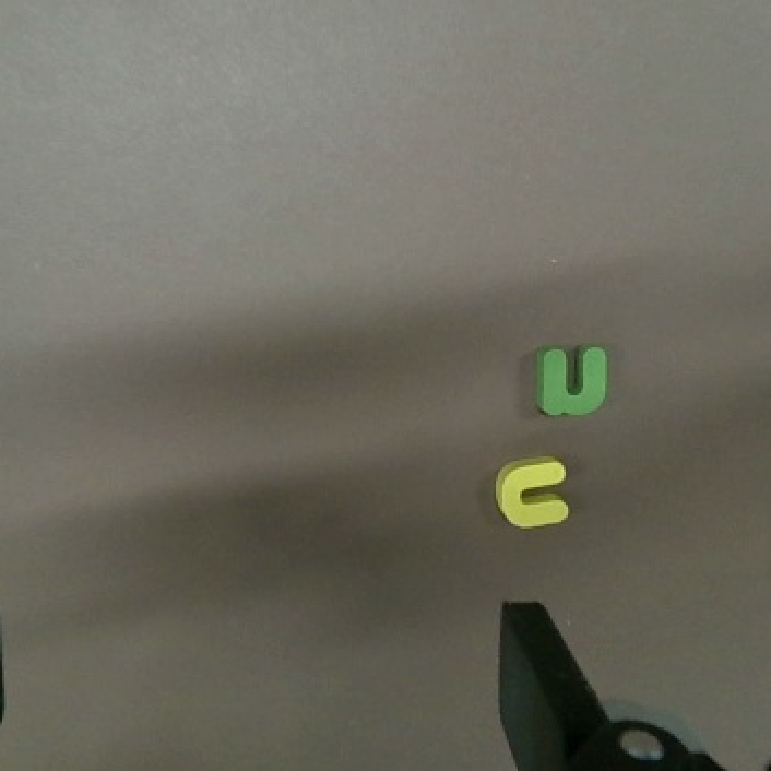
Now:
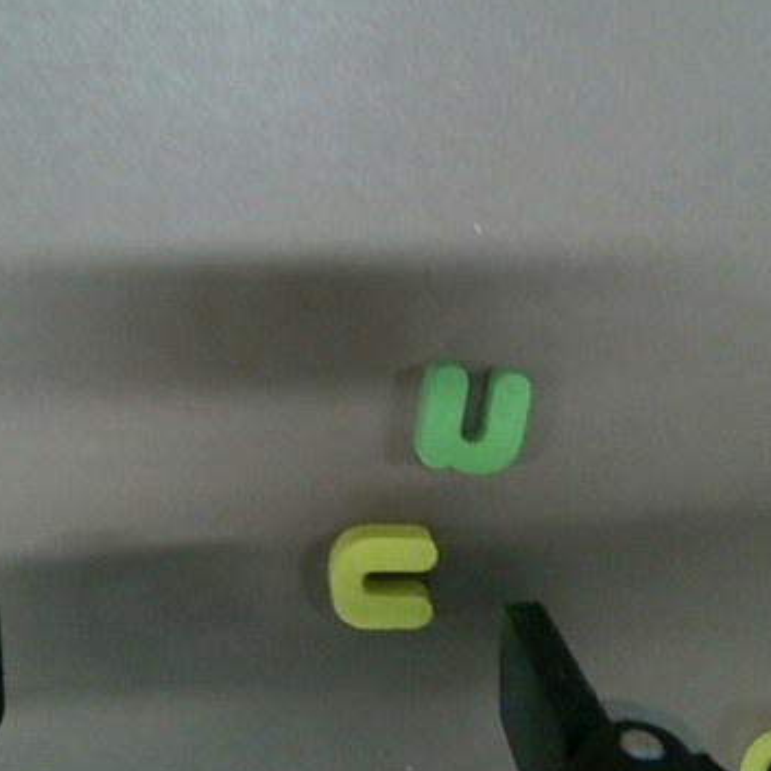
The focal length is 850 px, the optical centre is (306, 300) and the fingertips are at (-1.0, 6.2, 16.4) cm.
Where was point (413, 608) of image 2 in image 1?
[556, 508]
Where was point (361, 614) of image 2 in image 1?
[523, 518]
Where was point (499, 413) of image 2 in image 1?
[588, 374]
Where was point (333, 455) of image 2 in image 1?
[487, 419]
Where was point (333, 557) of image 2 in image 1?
[498, 485]
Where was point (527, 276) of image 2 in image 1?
[593, 282]
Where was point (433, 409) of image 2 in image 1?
[547, 379]
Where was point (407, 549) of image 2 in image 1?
[545, 471]
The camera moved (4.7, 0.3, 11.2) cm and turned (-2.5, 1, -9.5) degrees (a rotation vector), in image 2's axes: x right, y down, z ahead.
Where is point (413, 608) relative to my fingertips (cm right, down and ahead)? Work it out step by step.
Match in image 1: (556, 508)
Lens distortion: small
Without the rotation = (556, 508) rotated by (2.5, -1, 9.5) degrees = (503, 505)
Shift in y = 505 - 608 = -103 px
Pixels from centre = 505 - 300 = 205 px
Depth = (focal length * move down - pixels from centre * move ahead) / shift = (850 * 0.3 - 205 * 11.2) / (-103) = (255 - 2296) / (-103) = -2041 / (-103) = 19.8 cm
Right of the camera = (x - centre x) * depth / focal length = (413 - 306) * 19.8 / 850 = 2.5 cm
Down from the camera = (y - centre y) * depth / focal length = (608 - 300) * 19.8 / 850 = 7.2 cm
Offset = (right, down, depth) - fingertips = (2.5, 7.2, 19.8) - (-1.0, 6.2, 16.4) = (3.5, 1.0, 3.4) cm
Between the fingers? no
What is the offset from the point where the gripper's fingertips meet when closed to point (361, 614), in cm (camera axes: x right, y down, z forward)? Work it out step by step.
Match in image 1: (523, 518)
Lens distortion: small
Without the rotation = (523, 518) rotated by (2.5, -1, 9.5) degrees = (470, 509)
Shift in x = 470 - 361 = 109 px
Pixels from centre = 470 - 306 = 164 px
Depth = (focal length * move right - pixels from centre * move ahead) / shift = (850 * 4.7 - 164 * 11.2) / 109 = (3995 - 1836.8) / 109 = 2158.2 / 109 = 19.8 cm
Right of the camera = (x - centre x) * depth / focal length = (361 - 306) * 19.8 / 850 = 1.3 cm
Down from the camera = (y - centre y) * depth / focal length = (614 - 300) * 19.8 / 850 = 7.3 cm
Offset = (right, down, depth) - fingertips = (1.3, 7.3, 19.8) - (-1.0, 6.2, 16.4) = (2.3, 1.1, 3.4) cm
Between the fingers? no
